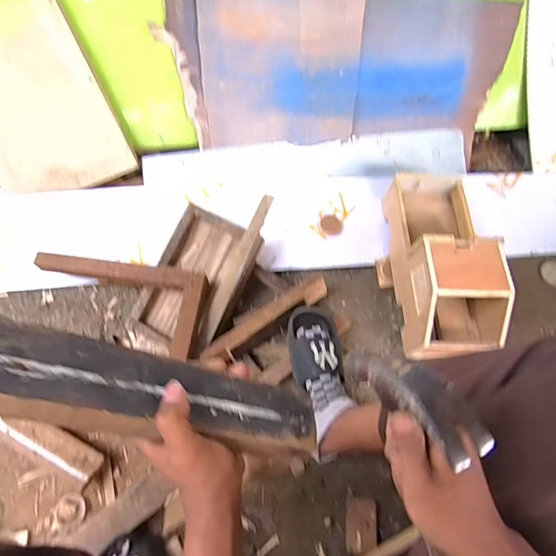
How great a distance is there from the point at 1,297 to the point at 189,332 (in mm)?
475

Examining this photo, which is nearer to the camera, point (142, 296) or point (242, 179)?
point (142, 296)

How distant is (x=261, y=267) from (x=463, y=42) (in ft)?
2.452

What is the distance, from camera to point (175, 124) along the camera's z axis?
0.973 metres

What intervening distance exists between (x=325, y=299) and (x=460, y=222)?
36.1 centimetres

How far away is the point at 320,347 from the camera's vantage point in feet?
2.530

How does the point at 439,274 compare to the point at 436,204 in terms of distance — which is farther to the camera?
the point at 436,204

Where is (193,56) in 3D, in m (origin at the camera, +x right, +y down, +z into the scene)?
(-0.195, -0.513, 0.901)

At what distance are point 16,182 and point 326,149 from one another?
763 mm

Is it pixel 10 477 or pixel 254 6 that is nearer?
pixel 10 477

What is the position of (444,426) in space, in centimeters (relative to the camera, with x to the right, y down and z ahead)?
(11.7, 10.4, 27.9)

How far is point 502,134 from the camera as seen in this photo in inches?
44.31

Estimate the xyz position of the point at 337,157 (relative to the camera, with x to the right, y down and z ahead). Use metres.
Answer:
(0.152, -0.309, 1.008)

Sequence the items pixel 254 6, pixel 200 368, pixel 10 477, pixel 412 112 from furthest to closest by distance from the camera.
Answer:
pixel 412 112, pixel 254 6, pixel 10 477, pixel 200 368

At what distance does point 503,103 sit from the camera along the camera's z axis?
3.421ft

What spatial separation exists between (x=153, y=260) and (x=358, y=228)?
19.70 inches

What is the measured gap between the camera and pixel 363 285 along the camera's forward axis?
3.073 feet

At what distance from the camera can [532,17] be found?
3.160 ft

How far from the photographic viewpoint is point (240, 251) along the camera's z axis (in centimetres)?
85.9

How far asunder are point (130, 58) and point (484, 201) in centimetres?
95.0

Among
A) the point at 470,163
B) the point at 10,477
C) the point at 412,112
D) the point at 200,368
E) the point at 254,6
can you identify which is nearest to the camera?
the point at 200,368

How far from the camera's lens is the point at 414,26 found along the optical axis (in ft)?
3.101

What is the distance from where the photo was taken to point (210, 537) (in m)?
0.300
